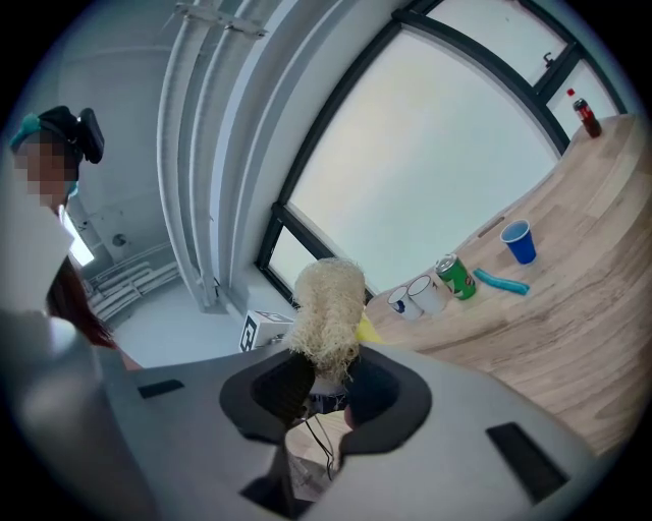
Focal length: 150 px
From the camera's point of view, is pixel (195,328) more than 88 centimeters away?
yes
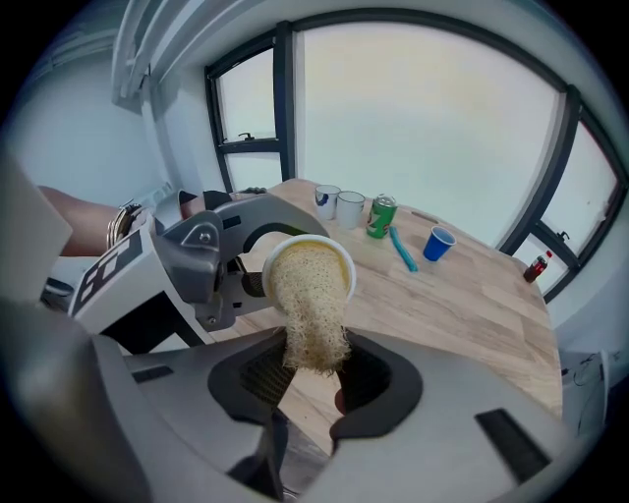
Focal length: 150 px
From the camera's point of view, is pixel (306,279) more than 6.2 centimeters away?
yes
